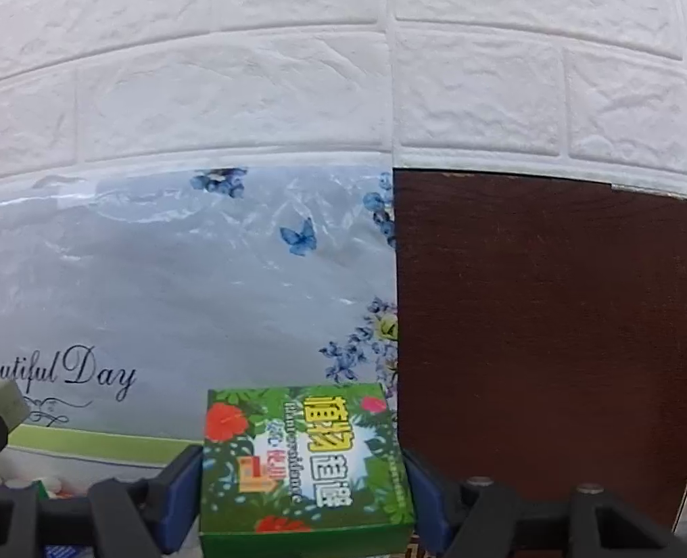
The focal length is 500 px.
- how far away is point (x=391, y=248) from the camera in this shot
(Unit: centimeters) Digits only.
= 26.1
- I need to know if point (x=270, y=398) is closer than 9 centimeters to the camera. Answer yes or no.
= No.
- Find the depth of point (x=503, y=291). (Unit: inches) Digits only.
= 10.2
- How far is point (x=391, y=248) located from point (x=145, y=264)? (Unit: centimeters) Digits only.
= 13.8
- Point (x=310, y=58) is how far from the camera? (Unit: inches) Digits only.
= 10.7
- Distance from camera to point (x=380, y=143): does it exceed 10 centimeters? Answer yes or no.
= Yes.
